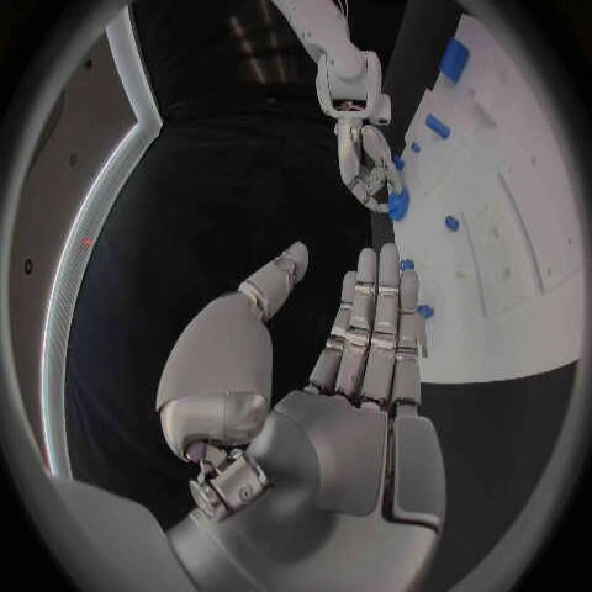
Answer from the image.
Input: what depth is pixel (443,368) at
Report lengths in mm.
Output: About 167 millimetres.
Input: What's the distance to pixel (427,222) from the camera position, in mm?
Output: About 218 millimetres.
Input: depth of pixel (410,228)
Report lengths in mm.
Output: About 268 millimetres.
